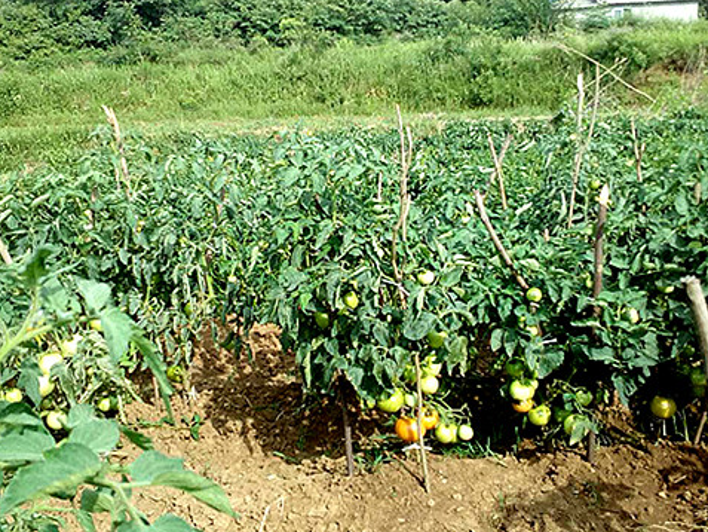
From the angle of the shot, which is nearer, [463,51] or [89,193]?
[89,193]

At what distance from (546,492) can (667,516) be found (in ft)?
1.19

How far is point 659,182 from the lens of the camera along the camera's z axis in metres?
2.97

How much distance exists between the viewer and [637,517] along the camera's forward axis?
2.43m

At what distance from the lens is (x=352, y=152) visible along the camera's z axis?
2939mm

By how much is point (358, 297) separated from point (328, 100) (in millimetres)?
15000

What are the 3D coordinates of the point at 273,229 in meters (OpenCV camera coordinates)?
(-0.28, -0.13, 2.68)

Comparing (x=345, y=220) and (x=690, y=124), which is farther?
(x=690, y=124)

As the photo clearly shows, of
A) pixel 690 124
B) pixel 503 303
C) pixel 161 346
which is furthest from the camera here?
pixel 690 124

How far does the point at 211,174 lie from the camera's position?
320 cm

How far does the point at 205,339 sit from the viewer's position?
3696mm

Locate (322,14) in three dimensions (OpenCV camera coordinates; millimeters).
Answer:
(-985, -7921, 24358)

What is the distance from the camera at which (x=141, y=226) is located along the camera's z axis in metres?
3.00

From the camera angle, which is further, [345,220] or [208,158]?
[208,158]

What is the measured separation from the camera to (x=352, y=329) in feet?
8.12

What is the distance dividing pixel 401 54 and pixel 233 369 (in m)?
15.5

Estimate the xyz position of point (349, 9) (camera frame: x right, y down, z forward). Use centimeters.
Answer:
(-15, -817, 2472)

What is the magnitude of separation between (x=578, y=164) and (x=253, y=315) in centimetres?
131

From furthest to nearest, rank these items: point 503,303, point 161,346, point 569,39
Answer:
point 569,39 → point 161,346 → point 503,303

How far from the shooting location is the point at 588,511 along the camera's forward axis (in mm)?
2469

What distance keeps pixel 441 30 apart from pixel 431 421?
24.1m

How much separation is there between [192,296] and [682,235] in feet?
5.78

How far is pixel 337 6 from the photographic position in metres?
24.7
